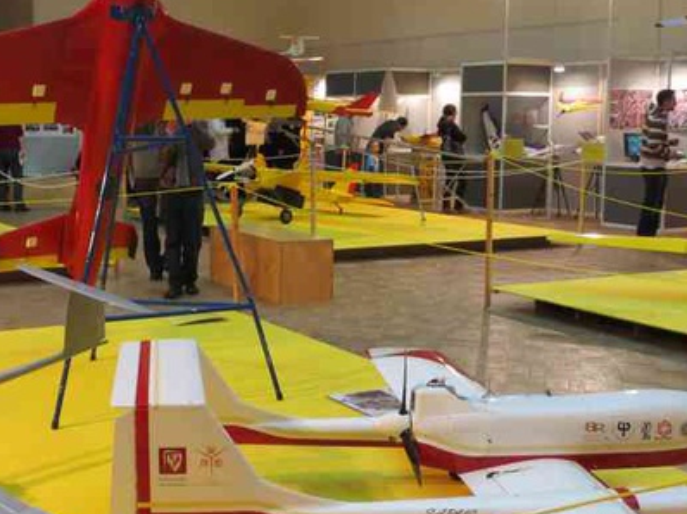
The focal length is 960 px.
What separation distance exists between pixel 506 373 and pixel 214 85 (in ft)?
8.19

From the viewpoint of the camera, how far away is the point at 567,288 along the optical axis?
323 inches

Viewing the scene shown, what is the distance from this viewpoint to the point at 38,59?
4681mm

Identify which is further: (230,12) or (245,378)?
(230,12)

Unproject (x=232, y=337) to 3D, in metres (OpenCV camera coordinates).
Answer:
(-0.74, 0.53, 6.30)

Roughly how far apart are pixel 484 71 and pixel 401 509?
13.7 m

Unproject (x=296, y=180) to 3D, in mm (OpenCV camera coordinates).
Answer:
(-615, -982, 12192)

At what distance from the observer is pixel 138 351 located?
317cm

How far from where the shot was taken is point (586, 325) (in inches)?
298

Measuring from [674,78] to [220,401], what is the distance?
1167 cm

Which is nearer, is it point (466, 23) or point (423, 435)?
point (423, 435)

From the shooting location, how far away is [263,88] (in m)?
5.57

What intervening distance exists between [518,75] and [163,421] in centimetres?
1377

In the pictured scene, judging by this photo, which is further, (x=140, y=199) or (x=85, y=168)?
(x=140, y=199)

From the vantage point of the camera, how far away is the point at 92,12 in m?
4.62

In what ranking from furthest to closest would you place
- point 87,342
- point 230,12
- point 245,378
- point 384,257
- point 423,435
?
point 230,12 → point 384,257 → point 245,378 → point 87,342 → point 423,435

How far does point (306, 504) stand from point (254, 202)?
34.9 feet

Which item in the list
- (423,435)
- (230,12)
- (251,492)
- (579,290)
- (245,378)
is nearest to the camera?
(251,492)

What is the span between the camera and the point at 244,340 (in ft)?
20.4

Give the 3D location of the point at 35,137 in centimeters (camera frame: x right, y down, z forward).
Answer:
(-554, -216, 1661)

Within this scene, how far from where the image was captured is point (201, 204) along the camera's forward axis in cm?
771

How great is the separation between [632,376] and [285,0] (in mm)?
17591

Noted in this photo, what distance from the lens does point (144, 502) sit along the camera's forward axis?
2.85 metres
